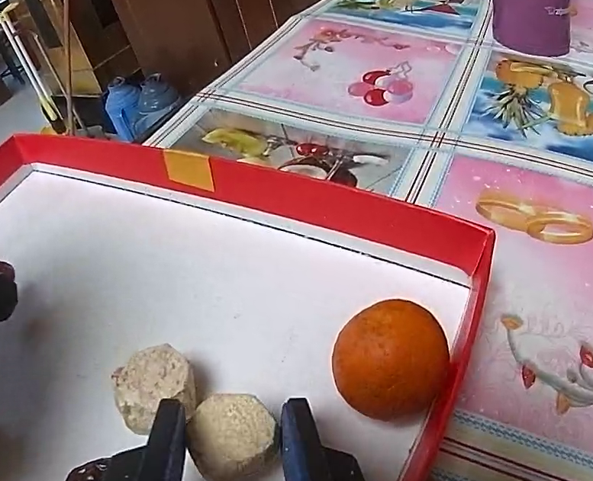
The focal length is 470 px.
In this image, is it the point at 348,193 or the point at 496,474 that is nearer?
the point at 496,474

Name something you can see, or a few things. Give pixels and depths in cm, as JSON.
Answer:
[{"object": "orange", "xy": [390, 359], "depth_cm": 11.4}, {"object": "pale chunk", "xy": [233, 439], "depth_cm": 11.1}]

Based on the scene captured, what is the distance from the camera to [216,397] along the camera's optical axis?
0.390ft

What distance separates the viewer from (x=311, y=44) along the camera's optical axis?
332 mm

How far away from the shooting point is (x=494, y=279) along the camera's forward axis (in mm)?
167

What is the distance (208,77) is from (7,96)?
2.54 m

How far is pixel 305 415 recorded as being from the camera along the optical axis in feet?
0.35

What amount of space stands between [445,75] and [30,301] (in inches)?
10.77

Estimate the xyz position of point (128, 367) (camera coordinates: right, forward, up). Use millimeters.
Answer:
(-50, 129, -38)

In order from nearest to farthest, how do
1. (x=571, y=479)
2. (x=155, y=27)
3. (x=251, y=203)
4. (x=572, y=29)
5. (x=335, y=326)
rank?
(x=571, y=479), (x=335, y=326), (x=251, y=203), (x=572, y=29), (x=155, y=27)

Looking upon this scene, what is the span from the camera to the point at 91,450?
0.13 m

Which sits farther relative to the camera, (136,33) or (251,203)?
(136,33)

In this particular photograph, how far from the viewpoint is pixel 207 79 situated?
4.910 ft

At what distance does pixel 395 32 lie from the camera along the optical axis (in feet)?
1.12

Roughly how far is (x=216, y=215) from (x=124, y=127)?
1.53 metres

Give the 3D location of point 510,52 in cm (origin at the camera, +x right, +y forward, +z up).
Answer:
(16.1, 30.3, 14.1)

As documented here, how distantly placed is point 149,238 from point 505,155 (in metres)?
0.17

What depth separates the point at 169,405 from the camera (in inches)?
4.27
